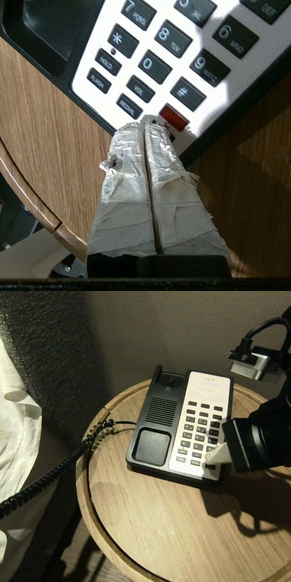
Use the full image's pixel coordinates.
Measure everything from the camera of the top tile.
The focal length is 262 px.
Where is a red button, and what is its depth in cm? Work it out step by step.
Position in the image: (174, 117)
Opposite edges: (163, 108), (184, 127)
Span in pixels = √((184 - 163)² + (127 - 108)²) = 28 px
Real span ≈ 1.4 cm
Distance = focal length · real span / span in pixels = 262 · 1.4 / 28 = 13.1 cm
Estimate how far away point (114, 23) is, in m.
0.12
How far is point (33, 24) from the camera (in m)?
0.16
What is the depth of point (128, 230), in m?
0.08
